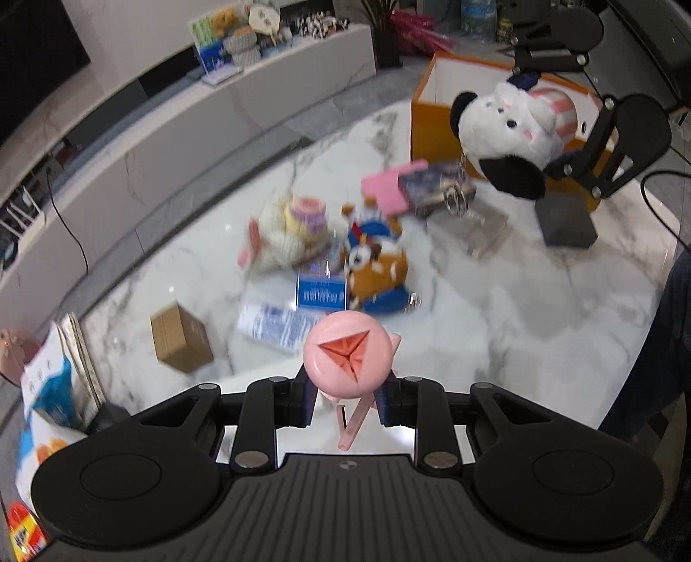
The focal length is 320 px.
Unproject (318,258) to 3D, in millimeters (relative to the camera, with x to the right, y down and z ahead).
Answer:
(-28, -31, 352)

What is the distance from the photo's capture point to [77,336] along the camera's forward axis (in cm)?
35.5

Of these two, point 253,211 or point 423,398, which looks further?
point 253,211

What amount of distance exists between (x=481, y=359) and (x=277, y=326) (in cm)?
21.3

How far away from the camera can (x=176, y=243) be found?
44.0 cm

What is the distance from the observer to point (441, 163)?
0.382m

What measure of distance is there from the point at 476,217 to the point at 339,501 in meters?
0.372

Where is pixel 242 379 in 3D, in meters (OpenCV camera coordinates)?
(-0.108, 0.100, 0.323)

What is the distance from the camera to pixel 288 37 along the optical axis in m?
1.068

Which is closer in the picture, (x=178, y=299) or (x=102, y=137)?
(x=178, y=299)

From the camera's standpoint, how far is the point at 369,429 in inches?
11.17

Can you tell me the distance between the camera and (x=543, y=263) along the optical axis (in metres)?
0.333

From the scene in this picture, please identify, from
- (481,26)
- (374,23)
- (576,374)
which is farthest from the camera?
(481,26)

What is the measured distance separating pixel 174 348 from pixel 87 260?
3.357 feet

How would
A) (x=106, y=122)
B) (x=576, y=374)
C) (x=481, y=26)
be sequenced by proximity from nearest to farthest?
(x=576, y=374) → (x=106, y=122) → (x=481, y=26)

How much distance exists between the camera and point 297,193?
44.2 cm

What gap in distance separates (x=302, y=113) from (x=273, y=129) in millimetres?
144

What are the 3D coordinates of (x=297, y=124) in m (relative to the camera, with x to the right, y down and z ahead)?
(-0.188, -0.662, 1.193)

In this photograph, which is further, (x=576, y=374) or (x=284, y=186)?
(x=284, y=186)

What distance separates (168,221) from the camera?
1.045 m

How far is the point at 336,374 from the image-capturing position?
9.7cm

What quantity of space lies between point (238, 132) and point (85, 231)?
2.284ft

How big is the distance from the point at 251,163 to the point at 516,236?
1.023 meters
